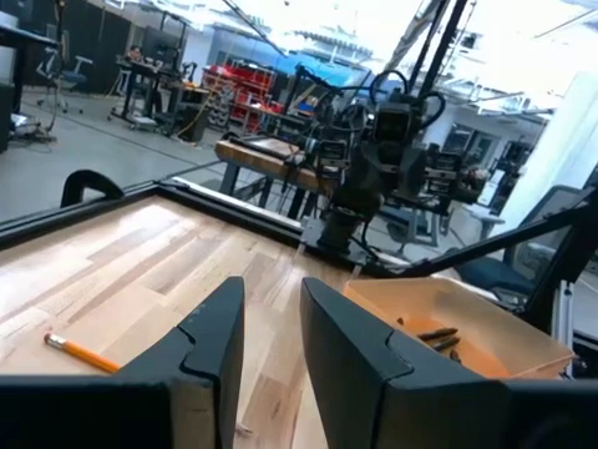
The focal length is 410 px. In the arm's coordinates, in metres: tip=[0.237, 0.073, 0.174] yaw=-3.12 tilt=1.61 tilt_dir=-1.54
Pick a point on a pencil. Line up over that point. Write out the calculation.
Pencil: pixel (55, 341)
Going straight down, the gripper lands: below the image
Error right in the image ≈ -0.124 m
Error up in the image ≈ 0.201 m
Image right, in the arm's axes = (cos(yaw), sin(yaw)) = (cos(-3.12), sin(-3.12)) = (-1.000, -0.022)
Image up, in the arm's axes = (-sin(yaw), cos(yaw)) = (0.022, -1.000)
Move = error right · image right + error up · image up = -0.124 · (-1.000, -0.022) + 0.201 · (0.022, -1.000) = (0.128, -0.198) m
New position = tip + move = (0.237, 0.073) + (0.128, -0.198) = (0.365, -0.125) m
Distance to move = √(0.128² + (-0.198)²) = 0.236 m
Lined up before the move (within 0.02 m)? 0.236 ≥ 0.02, so no
